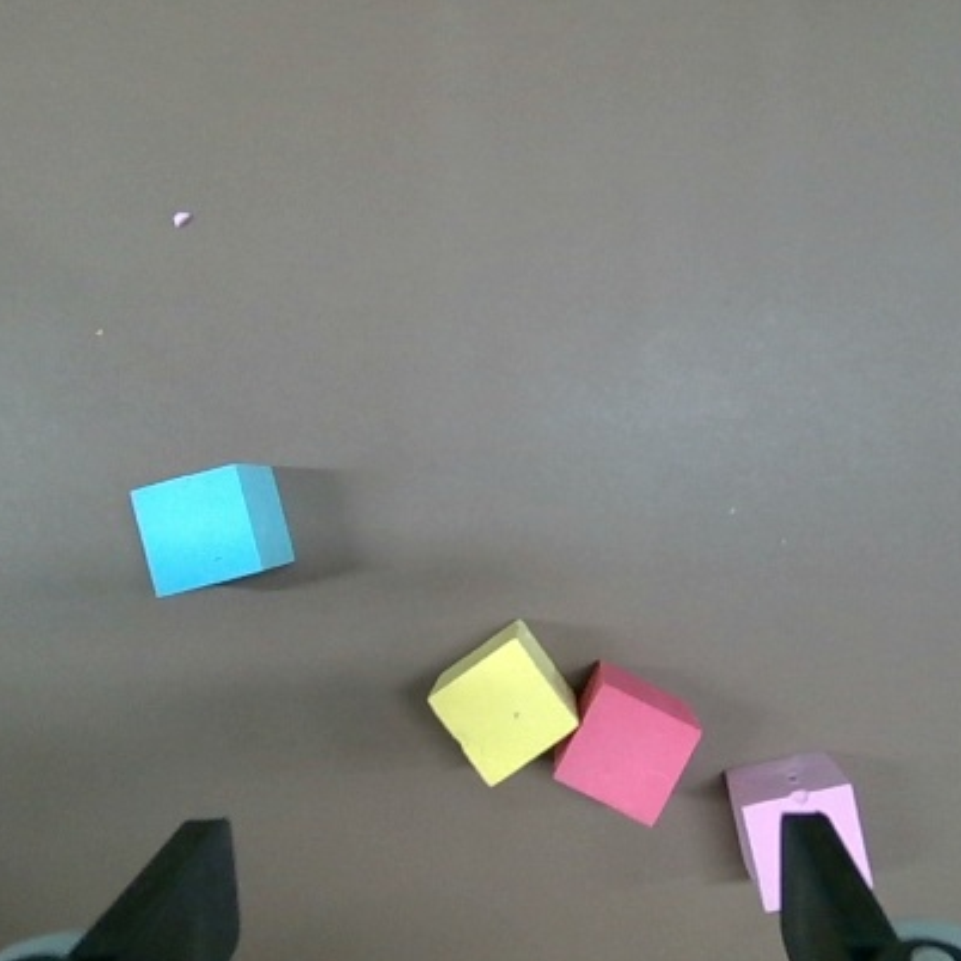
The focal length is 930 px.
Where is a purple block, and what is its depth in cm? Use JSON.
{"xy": [809, 782], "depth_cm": 50.2}
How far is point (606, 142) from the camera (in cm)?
54.4
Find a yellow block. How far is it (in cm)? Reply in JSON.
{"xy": [505, 701], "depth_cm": 48.6}
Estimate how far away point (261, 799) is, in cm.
55.0
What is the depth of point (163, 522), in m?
0.49
